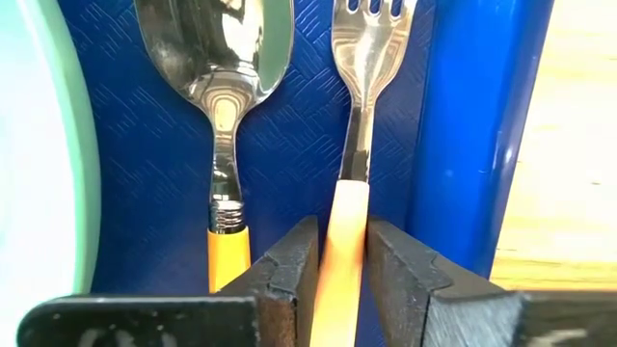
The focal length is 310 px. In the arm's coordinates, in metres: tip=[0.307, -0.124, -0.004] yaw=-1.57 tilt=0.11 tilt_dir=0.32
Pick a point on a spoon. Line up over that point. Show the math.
Spoon: at (217, 58)
Spot straight below the gripper: (342, 227)
Offset right in the image ~ -0.038 m
Offset up in the image ~ 0.055 m
Image right, in the arm's axes = (cos(yaw), sin(yaw)) = (cos(-1.57), sin(-1.57)) = (0.001, -1.000)
Image up, in the arm's axes = (-sin(yaw), cos(yaw)) = (1.000, 0.001)
Move = offset right * image right + offset up * image up = -0.038 * (0.001, -1.000) + 0.055 * (1.000, 0.001) = (0.055, 0.038) m
New position = tip + move = (0.307, -0.124) + (0.055, 0.038) = (0.362, -0.086) m
Distance to move = sqrt(0.055**2 + 0.038**2) = 0.067 m
Lined up before the move (within 0.02 m)? 0.067 >= 0.02, so no
